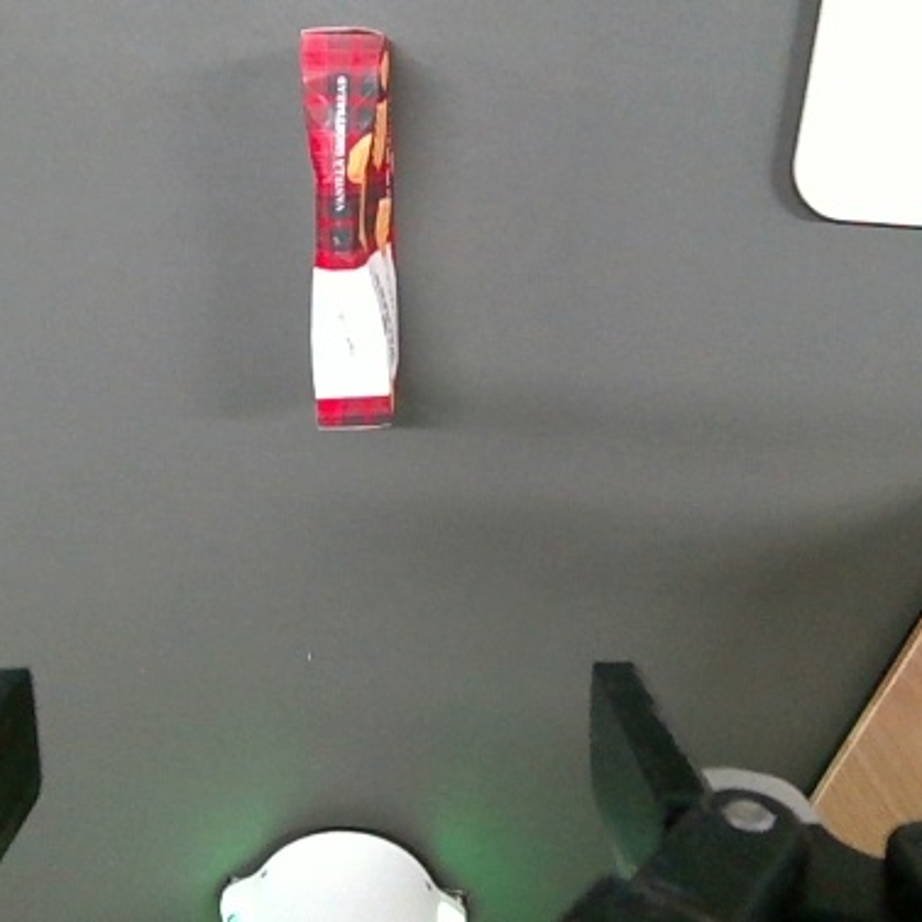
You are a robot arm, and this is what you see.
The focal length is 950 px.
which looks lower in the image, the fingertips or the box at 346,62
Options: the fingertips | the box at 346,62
the fingertips
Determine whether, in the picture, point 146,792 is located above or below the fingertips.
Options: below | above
below
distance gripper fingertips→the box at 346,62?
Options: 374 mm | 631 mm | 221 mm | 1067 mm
374 mm
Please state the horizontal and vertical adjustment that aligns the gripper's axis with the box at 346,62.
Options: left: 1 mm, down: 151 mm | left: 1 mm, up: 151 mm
left: 1 mm, up: 151 mm
